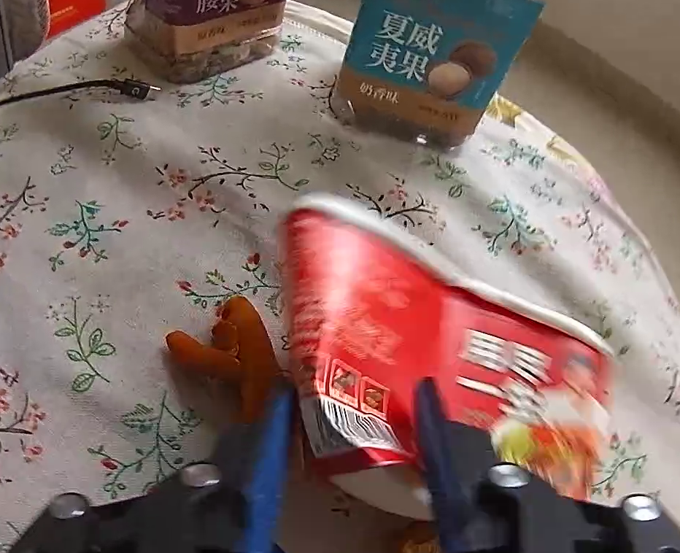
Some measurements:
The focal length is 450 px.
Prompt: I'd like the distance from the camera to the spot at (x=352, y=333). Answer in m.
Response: Somewhere near 0.12 meters.

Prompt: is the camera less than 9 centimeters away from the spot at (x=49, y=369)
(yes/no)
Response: no

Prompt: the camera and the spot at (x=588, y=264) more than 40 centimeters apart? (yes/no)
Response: no

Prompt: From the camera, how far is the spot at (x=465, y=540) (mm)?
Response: Roughly 65 millimeters.

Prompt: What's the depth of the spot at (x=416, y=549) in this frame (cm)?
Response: 13 centimeters, roughly.

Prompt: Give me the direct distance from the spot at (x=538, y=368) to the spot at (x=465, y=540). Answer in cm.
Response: Estimated: 8 centimeters.

